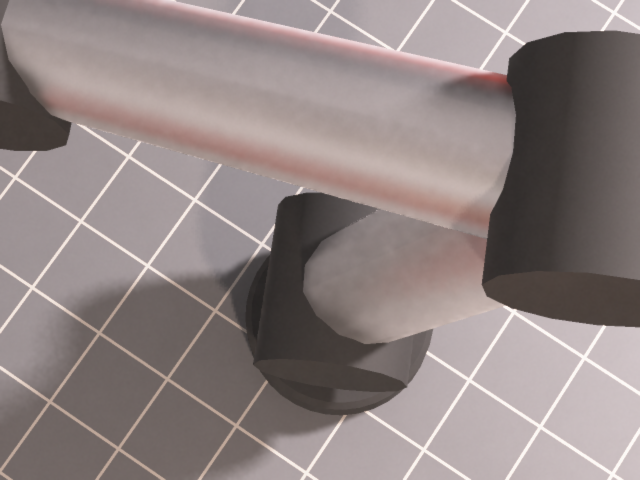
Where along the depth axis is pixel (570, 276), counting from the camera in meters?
Around 0.604m.
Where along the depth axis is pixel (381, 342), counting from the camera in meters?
Around 0.890m.
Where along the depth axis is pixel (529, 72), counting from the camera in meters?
Around 0.638m.
